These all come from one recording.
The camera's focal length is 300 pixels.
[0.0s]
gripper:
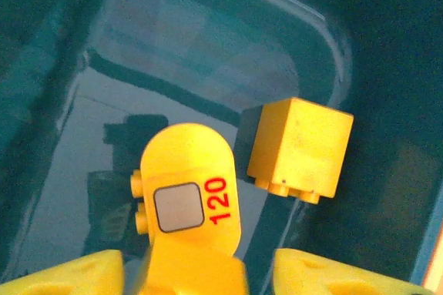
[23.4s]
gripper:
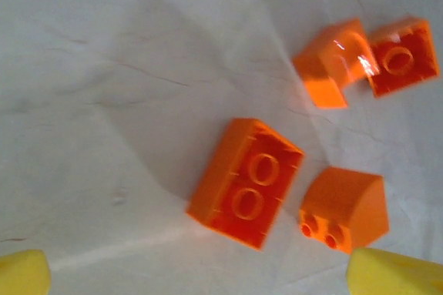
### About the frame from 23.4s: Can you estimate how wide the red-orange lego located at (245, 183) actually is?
It measures about 0.036 meters.

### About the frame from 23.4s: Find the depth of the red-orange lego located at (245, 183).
I'd estimate 0.128 meters.

